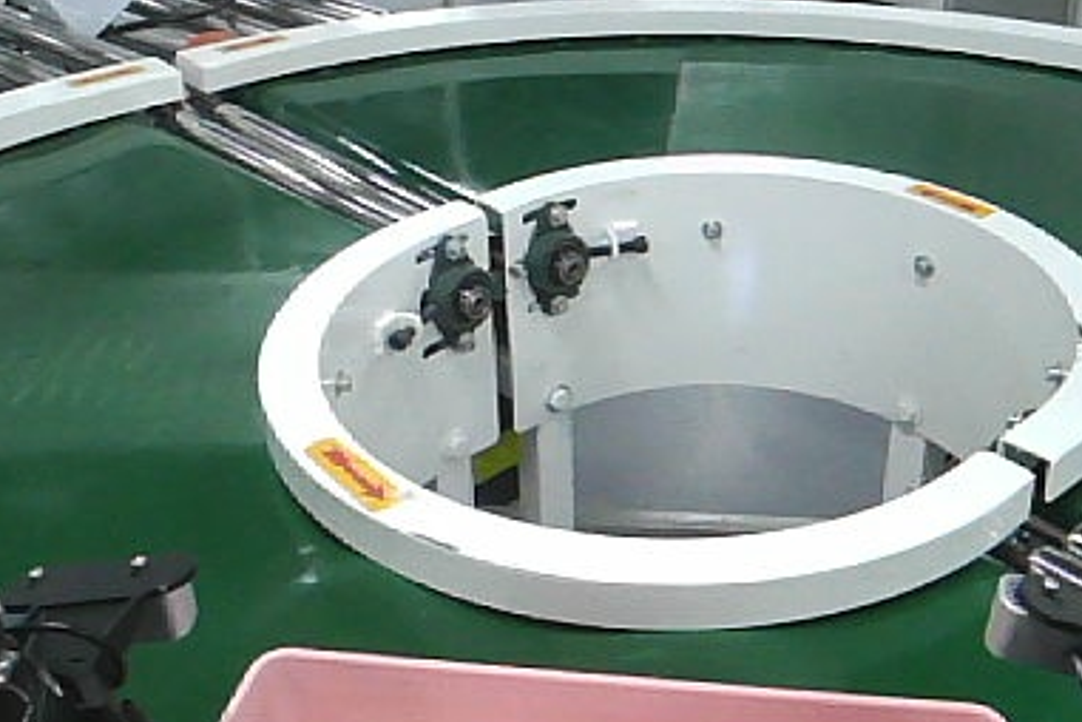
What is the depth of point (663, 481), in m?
2.232
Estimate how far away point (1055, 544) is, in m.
0.874
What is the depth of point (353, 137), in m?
1.460
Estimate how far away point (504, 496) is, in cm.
192.2
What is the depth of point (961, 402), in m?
1.237
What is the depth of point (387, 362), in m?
1.134
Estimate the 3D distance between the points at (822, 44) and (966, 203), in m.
0.595
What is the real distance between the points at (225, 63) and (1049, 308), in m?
0.981
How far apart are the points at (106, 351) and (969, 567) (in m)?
0.662
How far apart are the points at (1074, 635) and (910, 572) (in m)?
0.296
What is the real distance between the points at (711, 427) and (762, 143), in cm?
104.9
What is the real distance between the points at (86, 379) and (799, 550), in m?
0.558
